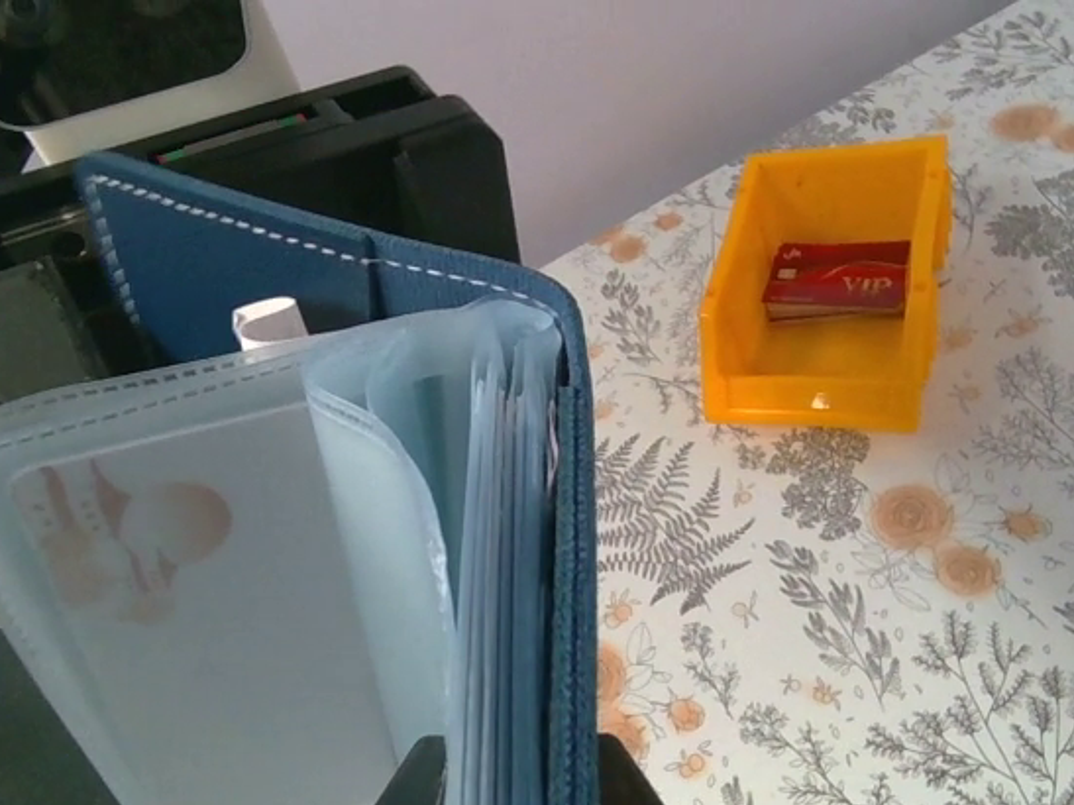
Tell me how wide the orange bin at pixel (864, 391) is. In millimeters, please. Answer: 120 mm, roughly.
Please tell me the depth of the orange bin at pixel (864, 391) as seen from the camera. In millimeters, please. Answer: 463 mm, roughly.
